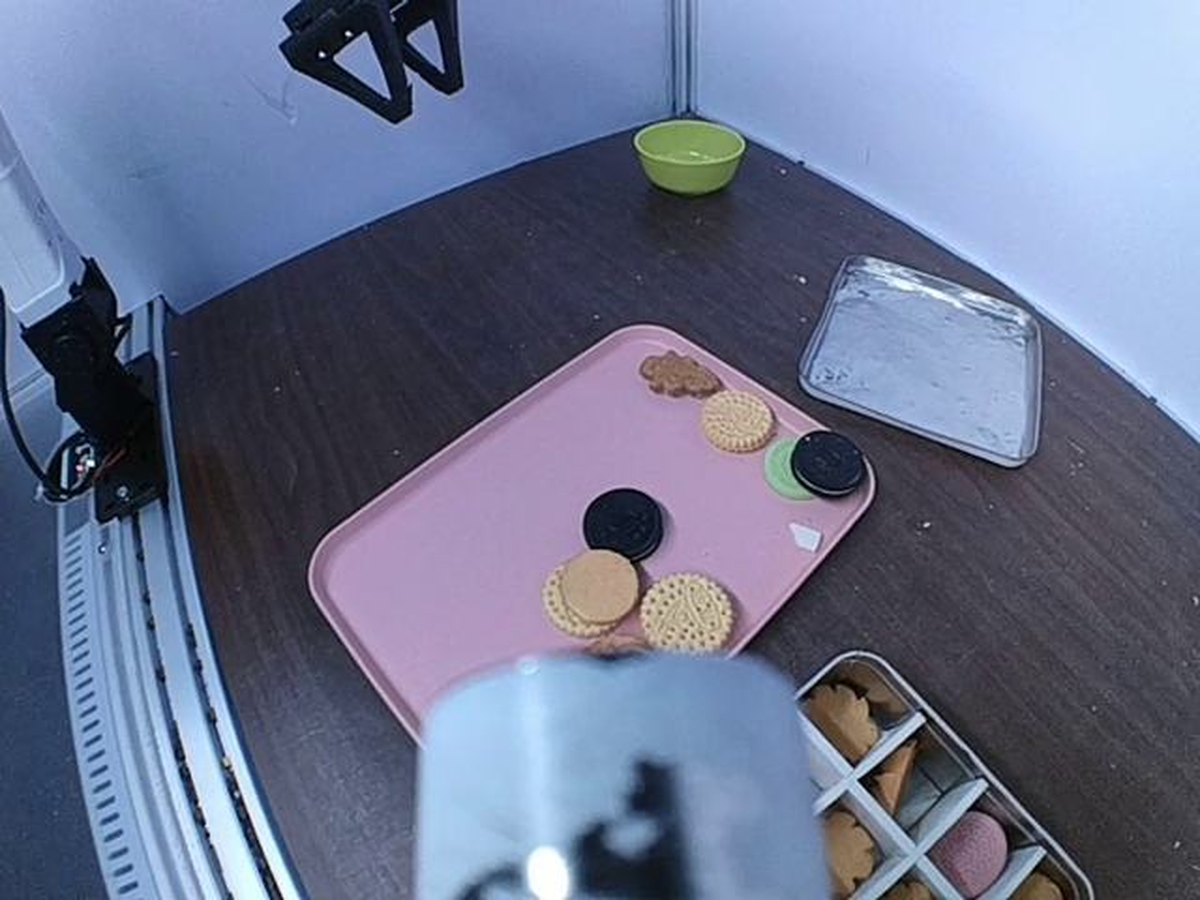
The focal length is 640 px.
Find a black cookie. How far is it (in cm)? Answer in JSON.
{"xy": [623, 520], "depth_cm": 36.3}
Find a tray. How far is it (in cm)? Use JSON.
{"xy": [914, 351], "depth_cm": 45.7}
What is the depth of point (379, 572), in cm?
36.0
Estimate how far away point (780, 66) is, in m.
0.645
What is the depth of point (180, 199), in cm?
53.4
